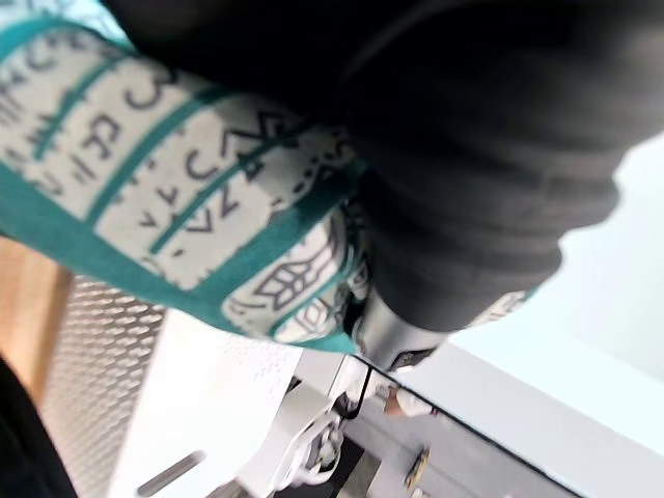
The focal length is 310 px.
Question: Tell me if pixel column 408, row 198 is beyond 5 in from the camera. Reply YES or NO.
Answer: NO

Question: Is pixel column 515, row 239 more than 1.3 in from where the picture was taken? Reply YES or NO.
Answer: YES

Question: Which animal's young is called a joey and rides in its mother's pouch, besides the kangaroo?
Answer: A wallaby's young is also called a joey and rides in a pouch.

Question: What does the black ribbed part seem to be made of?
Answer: It looks like rubber or soft plastic.

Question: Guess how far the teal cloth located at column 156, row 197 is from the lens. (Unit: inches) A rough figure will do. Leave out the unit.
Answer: 3

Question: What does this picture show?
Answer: A blurry, tilted close-up shows a black ribbed part with a silvery tip in front of a patterned teal and off-white fabric, with white surfaces and a cluttered grey area beyond.

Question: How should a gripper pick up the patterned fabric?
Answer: Pinch a loose fold gently and lift it slowly so it doesn't snag.

